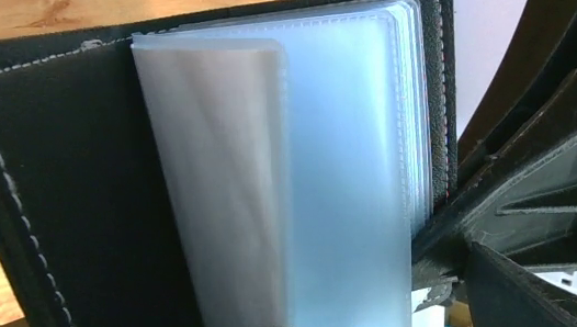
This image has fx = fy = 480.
Compared with the point at (x=371, y=159), is the card holder near (x=70, y=204) farther from the camera?
no
What is the distance between the card holder near (x=70, y=204) and the point at (x=388, y=275), measured point to point?
8.0 centimeters or so.
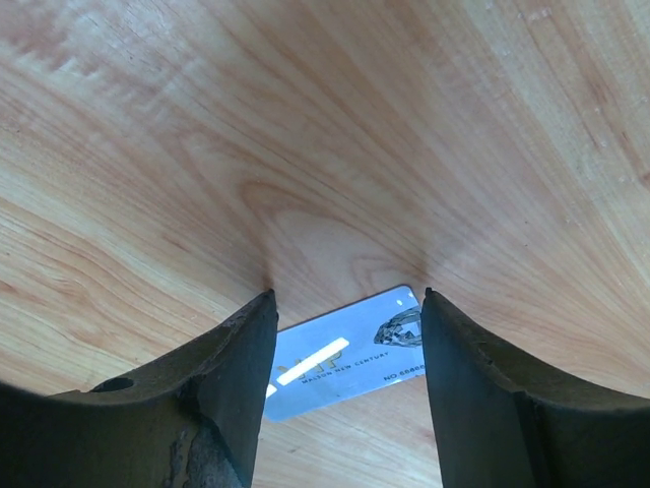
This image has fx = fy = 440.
Compared with the card near (x=345, y=351), is the point at (x=503, y=49) farther from the camera?
no
What is the distance between the point at (x=582, y=114) and the card near (x=345, y=351), measured point to point?
11.1 centimeters or so.
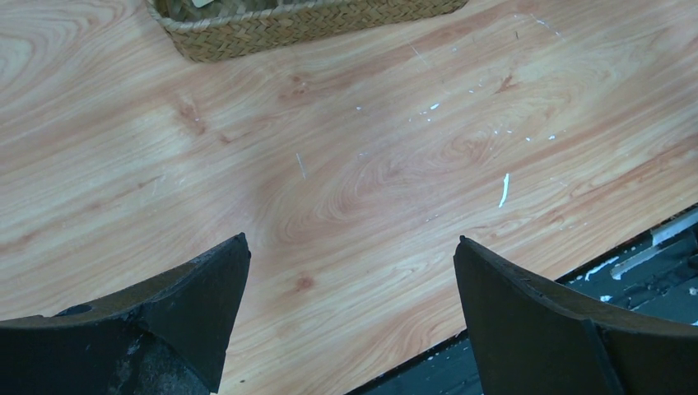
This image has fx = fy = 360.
What is the distance between the table near (x=370, y=164) and the point at (x=620, y=68), measured point to point?
27.4 centimeters or so.
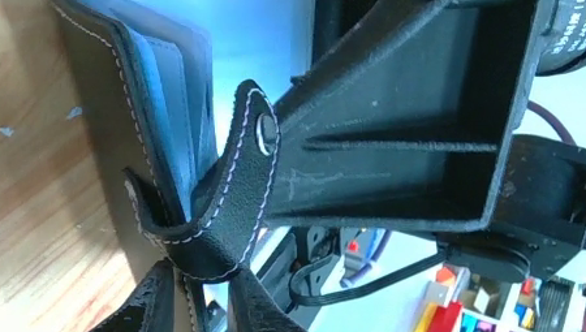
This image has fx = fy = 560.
What is the distance between the card holder near (x=93, y=83) and the point at (x=87, y=143), measured point to point?
2.2 centimeters or so.
